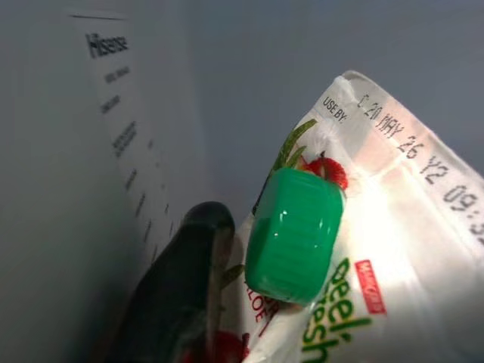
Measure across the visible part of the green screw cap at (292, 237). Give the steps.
Real size ~ 2.8 cm
Edges: (276, 299), (309, 173)
Apparent size = sqrt((309 - 276)**2 + (299 - 173)**2) = 130 px
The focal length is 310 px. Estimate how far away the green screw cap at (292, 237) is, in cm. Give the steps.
Distance = focal length * real size / apparent size = 310 * 2.8 / 130 = 6.7 cm
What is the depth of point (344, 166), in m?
0.075
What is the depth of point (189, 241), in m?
0.067
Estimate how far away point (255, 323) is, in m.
0.071
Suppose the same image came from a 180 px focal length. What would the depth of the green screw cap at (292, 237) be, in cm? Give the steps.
Distance = focal length * real size / apparent size = 180 * 2.8 / 130 = 3.9 cm
